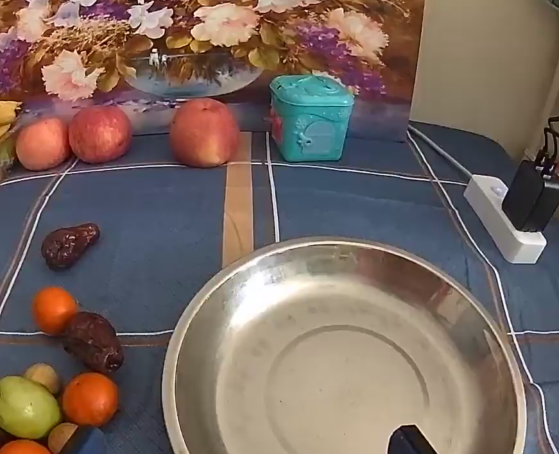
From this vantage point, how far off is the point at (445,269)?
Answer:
32.6 cm.
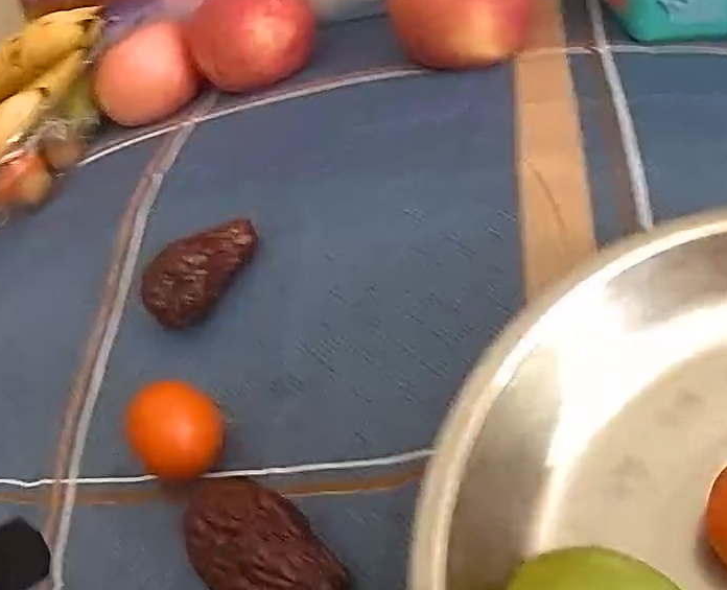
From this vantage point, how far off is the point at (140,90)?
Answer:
38.5 cm.
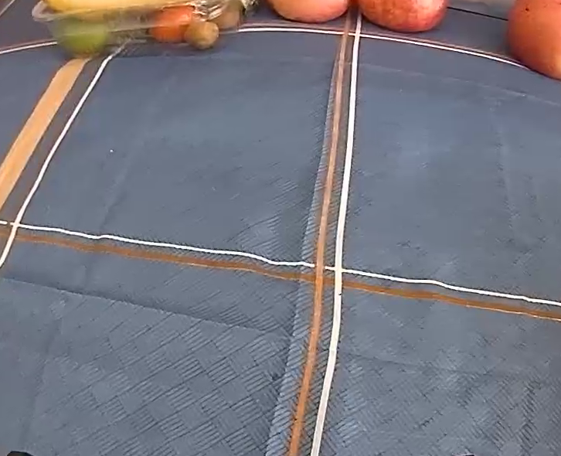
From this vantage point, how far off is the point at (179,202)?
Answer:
27.4 cm.
